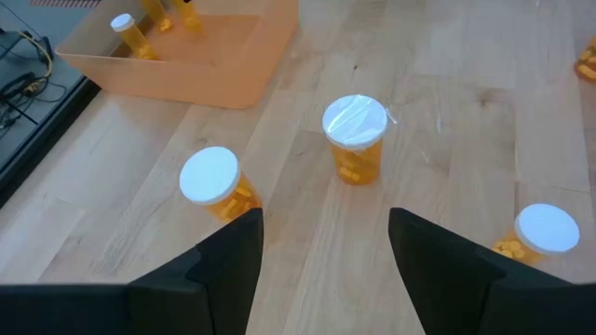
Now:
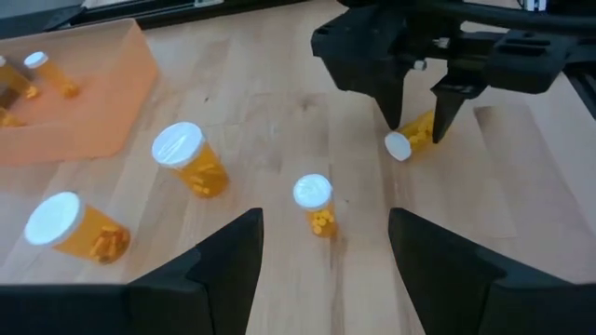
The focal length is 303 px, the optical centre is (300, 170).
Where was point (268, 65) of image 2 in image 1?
[434, 40]
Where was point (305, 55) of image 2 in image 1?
[485, 36]
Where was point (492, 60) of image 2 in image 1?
moved
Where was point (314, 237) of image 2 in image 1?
hidden
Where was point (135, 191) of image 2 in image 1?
[269, 156]
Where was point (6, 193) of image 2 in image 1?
[138, 125]
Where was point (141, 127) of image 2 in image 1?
[277, 84]
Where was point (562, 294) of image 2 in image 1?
on the gripper
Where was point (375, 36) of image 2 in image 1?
moved
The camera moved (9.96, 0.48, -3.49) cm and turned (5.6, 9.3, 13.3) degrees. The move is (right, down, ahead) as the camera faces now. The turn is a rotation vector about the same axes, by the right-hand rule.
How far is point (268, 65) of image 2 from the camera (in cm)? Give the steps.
Same point in image 1: (434, 40)
Lens distortion: small
With the camera's turn undone = (434, 40) rotated by (-5.6, -9.3, -13.3) degrees = (348, 59)
Disparity in x = 348 - 268 = 80 px
Pixels from centre = 348 - 300 = 48 px
Depth = (focal length * move right - pixels from centre * move ahead) / disparity = (303 * 9.96 - 48 * (-3.49)) / 80 = (3017.88 - (-167.52)) / 80 = 3185.4 / 80 = 39.8 cm
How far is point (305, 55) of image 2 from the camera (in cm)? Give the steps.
Same point in image 1: (485, 36)
Lens distortion: small
With the camera's turn undone = (485, 36) rotated by (-5.6, -9.3, -13.3) degrees = (390, 49)
Disparity in x = 390 - 305 = 85 px
Pixels from centre = 390 - 300 = 90 px
Depth = (focal length * move right - pixels from centre * move ahead) / disparity = (303 * 9.96 - 90 * (-3.49)) / 85 = (3017.88 - (-314.1)) / 85 = 3331.98 / 85 = 39.2 cm
